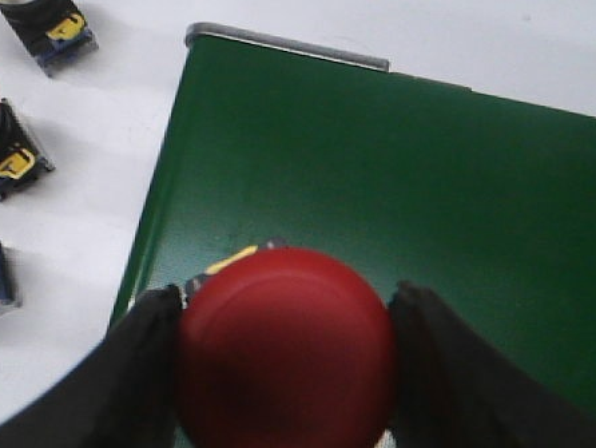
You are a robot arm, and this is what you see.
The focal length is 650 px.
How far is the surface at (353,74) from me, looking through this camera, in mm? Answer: I'd estimate 251 millimetres.
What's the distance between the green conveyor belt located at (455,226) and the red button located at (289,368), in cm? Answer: Roughly 14.8 centimetres.
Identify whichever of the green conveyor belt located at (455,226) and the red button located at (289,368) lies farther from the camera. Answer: Looks like the green conveyor belt.
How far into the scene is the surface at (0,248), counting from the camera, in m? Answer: Around 0.279 metres.
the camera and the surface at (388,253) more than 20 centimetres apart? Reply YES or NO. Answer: YES
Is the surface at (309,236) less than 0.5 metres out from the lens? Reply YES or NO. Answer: YES
